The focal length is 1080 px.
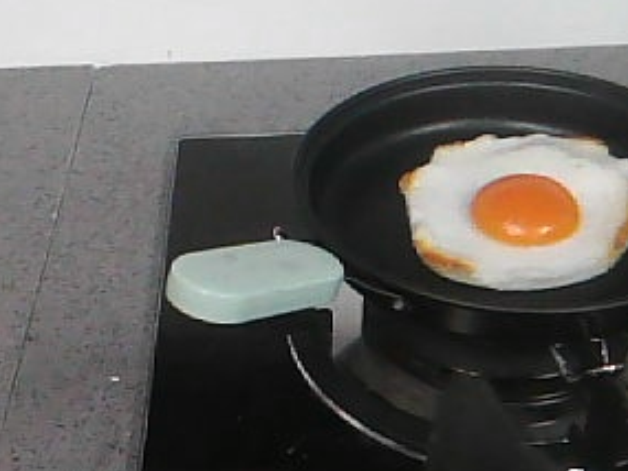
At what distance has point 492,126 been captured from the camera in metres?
0.484

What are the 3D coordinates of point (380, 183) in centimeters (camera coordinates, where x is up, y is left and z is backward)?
(2.2, -2.7, -45.6)

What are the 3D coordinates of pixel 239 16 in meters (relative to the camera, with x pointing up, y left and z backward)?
(0.138, 0.047, -0.682)

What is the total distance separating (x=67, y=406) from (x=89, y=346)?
0.124ft

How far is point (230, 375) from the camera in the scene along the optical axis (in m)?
0.458

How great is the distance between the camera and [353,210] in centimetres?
43.9

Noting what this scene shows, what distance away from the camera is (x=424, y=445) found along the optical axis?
412 mm

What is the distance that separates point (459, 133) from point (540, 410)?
0.423ft

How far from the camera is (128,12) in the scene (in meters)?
0.676

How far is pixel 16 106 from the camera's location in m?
0.654

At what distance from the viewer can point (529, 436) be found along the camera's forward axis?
1.363 ft

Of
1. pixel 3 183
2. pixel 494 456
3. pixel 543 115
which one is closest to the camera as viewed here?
pixel 494 456

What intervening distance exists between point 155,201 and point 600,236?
24.5cm

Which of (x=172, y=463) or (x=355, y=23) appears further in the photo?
(x=355, y=23)

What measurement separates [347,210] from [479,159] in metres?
0.061

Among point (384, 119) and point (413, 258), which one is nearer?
point (413, 258)

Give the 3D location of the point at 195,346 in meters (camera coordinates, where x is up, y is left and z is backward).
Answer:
(-0.049, 0.052, -0.472)

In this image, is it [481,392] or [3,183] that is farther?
[3,183]

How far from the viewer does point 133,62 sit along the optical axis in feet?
2.289

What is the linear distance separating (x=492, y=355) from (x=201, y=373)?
12.3 centimetres

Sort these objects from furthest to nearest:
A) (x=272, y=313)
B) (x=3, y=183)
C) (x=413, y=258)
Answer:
(x=3, y=183), (x=413, y=258), (x=272, y=313)

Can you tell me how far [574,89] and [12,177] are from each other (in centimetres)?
30.1

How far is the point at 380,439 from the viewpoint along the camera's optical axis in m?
0.419
